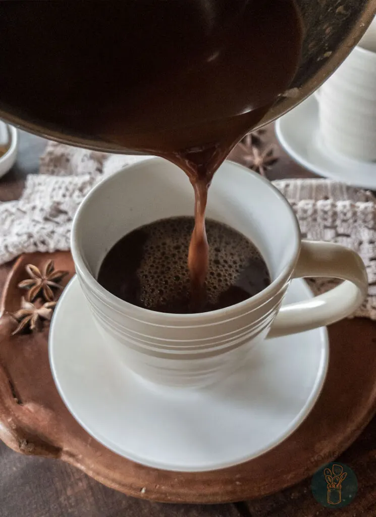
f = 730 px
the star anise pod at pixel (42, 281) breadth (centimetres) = 2.5
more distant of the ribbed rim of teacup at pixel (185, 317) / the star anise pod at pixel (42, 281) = star anise pod
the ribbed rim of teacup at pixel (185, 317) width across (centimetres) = 8.5
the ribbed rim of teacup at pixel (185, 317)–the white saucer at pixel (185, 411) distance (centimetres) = 6.4
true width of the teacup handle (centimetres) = 3.1
